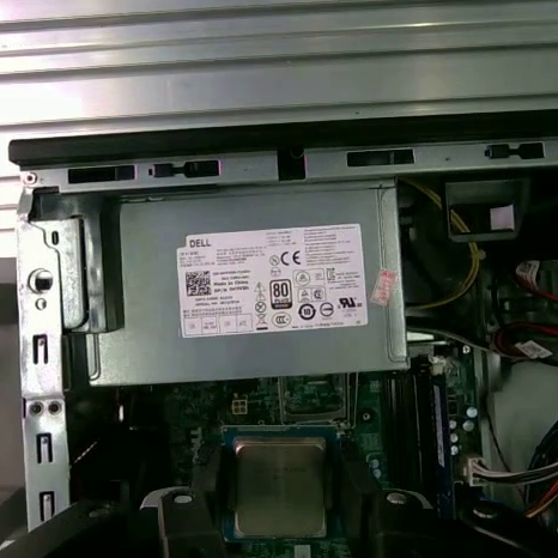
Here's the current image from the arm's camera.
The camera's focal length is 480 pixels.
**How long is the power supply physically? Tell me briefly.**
0.115 meters.

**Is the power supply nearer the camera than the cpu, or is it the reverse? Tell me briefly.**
Going with the cpu.

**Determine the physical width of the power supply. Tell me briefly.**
Approximately 0.078 meters.

